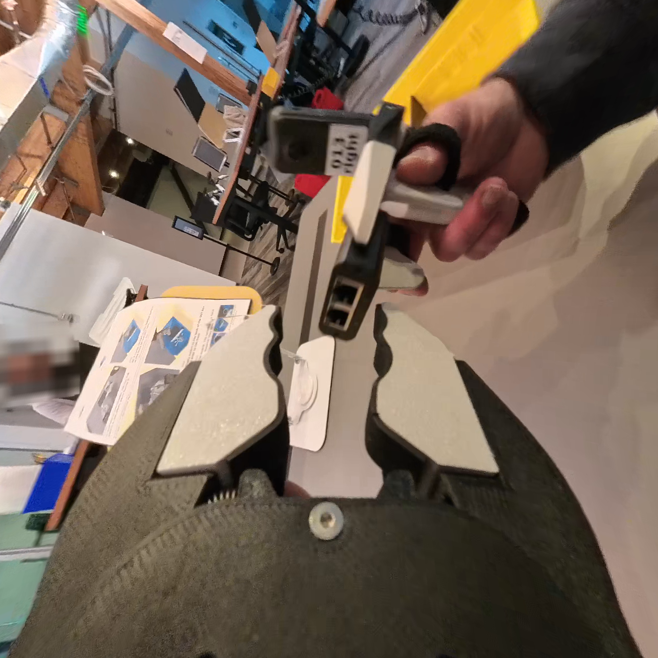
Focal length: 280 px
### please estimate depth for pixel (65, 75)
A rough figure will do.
Approx. 3.8 m

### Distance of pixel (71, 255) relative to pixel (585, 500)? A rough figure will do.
Approx. 5.4 m

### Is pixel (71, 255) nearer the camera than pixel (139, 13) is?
No

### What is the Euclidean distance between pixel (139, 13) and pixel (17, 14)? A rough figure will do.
Approx. 1.3 m

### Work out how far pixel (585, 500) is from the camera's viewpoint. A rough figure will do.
Approx. 0.2 m

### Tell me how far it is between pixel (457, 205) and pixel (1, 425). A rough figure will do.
Approx. 4.4 m

